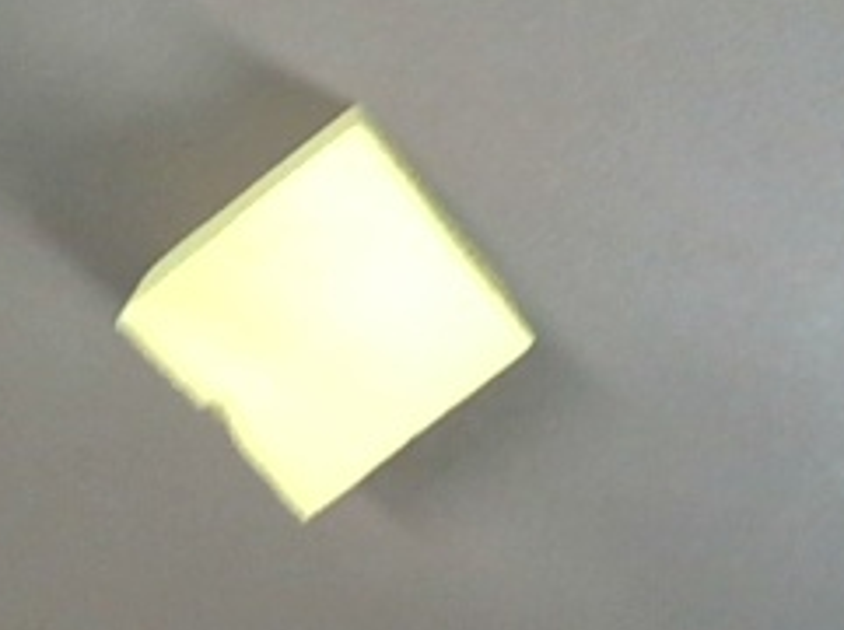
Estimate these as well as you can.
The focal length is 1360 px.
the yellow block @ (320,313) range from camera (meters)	0.28
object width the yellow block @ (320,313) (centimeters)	6
